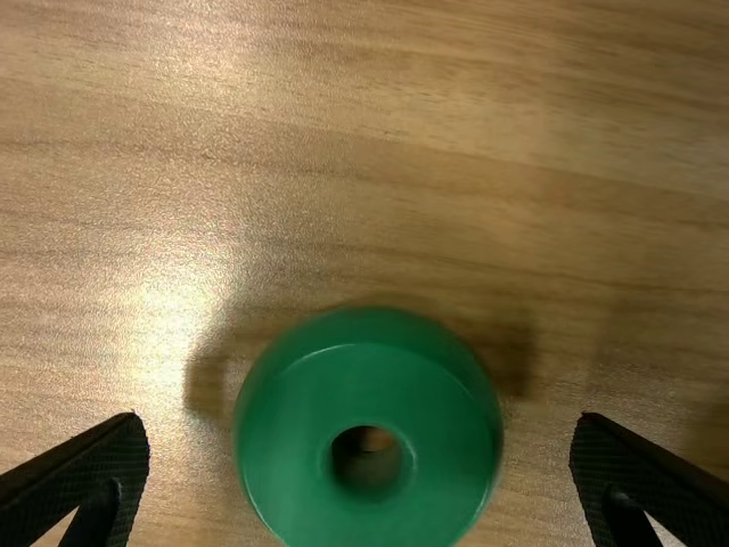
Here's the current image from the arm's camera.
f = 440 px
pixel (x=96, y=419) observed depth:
10.9 centimeters
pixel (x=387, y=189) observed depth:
9.7 centimeters
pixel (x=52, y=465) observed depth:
6.9 centimeters
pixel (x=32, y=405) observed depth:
11.0 centimeters
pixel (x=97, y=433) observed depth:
8.1 centimeters
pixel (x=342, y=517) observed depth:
8.9 centimeters
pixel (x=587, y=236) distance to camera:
9.7 centimeters
